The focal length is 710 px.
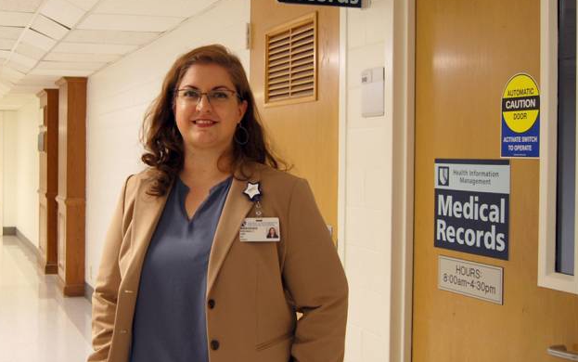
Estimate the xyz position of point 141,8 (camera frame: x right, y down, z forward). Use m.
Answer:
(-0.93, -1.09, 4.46)

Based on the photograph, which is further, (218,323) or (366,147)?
(366,147)

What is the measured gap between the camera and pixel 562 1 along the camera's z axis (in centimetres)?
195

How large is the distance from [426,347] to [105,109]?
567 cm

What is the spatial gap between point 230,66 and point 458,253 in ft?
3.44

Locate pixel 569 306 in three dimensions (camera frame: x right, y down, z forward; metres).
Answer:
(0.77, 0.35, 1.93)

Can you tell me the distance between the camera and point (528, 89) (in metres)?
2.05

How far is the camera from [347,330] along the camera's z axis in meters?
2.98

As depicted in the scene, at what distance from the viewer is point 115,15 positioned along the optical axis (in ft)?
15.3

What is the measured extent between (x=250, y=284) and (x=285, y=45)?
199 cm

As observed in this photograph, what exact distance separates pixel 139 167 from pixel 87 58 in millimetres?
1456

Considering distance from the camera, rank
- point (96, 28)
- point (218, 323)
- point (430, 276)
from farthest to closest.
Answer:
1. point (96, 28)
2. point (430, 276)
3. point (218, 323)

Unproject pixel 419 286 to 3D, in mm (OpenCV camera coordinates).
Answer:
(479, 386, 2579)

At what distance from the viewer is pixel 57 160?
31.3 feet

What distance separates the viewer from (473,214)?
2.31 m

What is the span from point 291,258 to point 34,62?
578cm

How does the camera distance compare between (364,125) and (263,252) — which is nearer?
(263,252)

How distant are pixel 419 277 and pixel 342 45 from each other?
1.03 metres

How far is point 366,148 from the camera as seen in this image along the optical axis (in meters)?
2.80

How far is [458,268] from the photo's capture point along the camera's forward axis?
2374mm

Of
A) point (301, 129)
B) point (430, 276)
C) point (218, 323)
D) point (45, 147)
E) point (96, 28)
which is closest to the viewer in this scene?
point (218, 323)

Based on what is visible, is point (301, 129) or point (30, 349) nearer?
point (301, 129)

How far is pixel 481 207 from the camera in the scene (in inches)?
88.9
